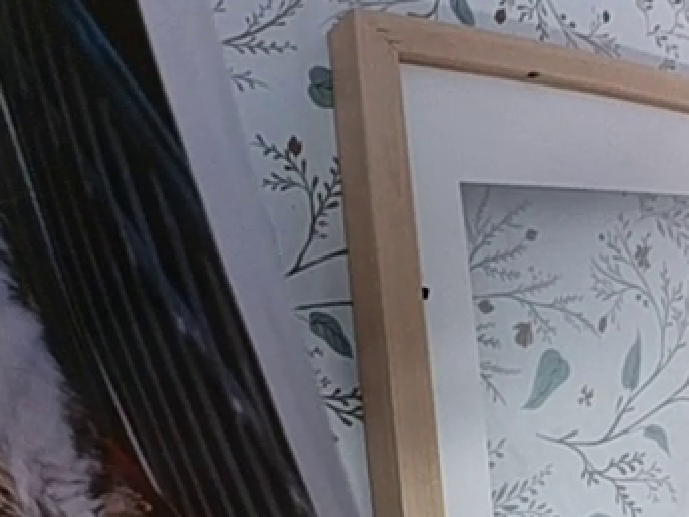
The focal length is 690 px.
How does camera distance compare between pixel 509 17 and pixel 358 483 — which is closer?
pixel 358 483

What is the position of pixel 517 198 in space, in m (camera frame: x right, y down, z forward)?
(0.080, -0.029, 0.312)

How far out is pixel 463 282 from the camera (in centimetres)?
27.1

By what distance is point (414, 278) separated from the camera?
254 mm

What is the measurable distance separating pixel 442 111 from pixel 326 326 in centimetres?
10.0

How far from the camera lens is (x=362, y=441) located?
0.857 feet

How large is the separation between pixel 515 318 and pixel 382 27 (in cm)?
14.0

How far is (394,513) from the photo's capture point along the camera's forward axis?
24.3 centimetres

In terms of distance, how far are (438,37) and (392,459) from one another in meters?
0.171

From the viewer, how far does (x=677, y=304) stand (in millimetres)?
354

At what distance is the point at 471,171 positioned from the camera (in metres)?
0.281

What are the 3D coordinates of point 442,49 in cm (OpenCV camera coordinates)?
(4.0, -8.8, 27.6)

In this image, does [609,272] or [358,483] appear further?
[609,272]

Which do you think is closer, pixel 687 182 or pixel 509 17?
pixel 509 17

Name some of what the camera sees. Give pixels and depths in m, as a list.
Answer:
- wooden bar [390, 365]: 0.245 m

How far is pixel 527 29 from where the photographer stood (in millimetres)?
332

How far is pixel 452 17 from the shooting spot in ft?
1.024
